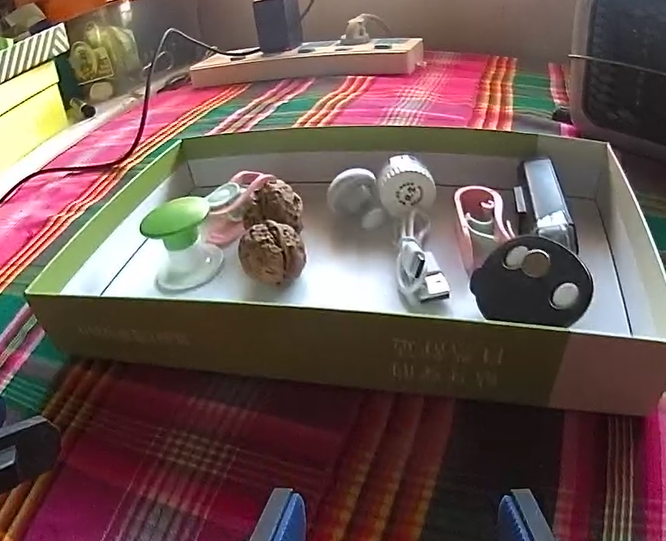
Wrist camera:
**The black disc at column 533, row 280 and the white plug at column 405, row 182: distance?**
8 centimetres.

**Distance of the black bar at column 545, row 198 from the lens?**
20 centimetres.

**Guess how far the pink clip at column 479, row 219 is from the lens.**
22 centimetres.

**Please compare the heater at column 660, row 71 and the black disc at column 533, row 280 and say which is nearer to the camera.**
The black disc.

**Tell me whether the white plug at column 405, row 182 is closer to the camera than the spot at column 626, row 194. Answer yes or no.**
No.

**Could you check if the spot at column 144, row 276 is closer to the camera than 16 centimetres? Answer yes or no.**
No.

